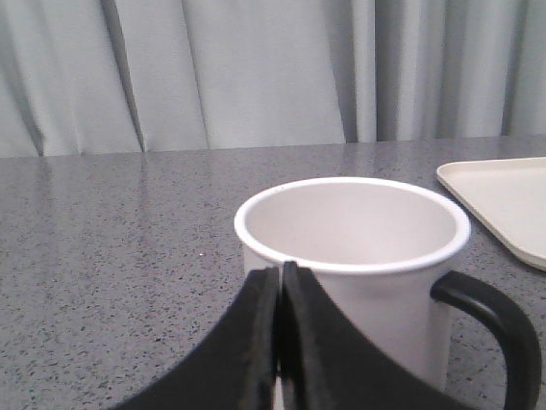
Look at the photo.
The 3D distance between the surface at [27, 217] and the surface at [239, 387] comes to 44.8 cm.
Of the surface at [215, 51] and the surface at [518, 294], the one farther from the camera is the surface at [215, 51].
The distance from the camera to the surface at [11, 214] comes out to 46.2 cm.
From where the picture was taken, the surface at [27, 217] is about 45.2 cm away.
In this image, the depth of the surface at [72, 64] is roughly 60.1 cm.
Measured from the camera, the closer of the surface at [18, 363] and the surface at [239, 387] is the surface at [239, 387].
